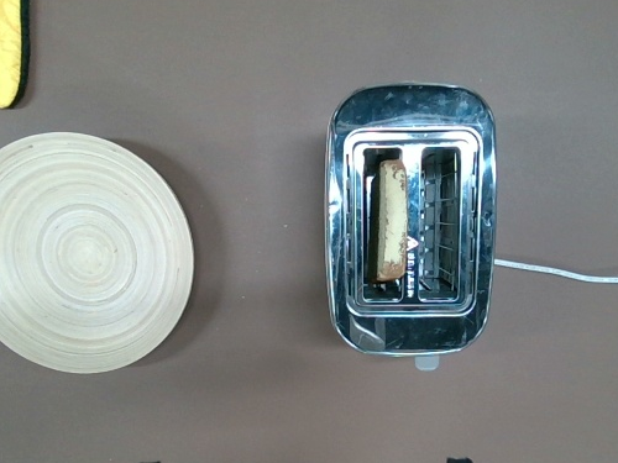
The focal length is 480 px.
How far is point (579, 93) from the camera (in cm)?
58.0
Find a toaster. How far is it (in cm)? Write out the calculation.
Pixel: (412, 219)
Opposite edges: (410, 84), (410, 353)
Apparent size = 353 - 84 = 269 px
Real size ≈ 24.4 cm
Distance from the camera = focal length · real size / apparent size = 480 · 24.4 / 269 = 43.5 cm
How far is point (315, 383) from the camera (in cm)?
65.3
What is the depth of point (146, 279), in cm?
61.7
